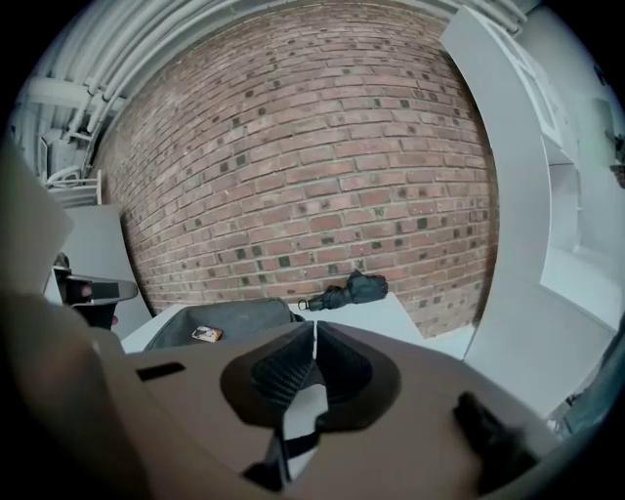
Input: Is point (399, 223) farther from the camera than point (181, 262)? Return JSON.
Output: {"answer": false}
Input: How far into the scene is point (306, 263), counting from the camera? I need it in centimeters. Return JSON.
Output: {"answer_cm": 54}
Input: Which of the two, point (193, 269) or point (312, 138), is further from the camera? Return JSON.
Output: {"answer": "point (193, 269)"}
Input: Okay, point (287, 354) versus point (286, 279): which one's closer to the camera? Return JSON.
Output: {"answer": "point (287, 354)"}
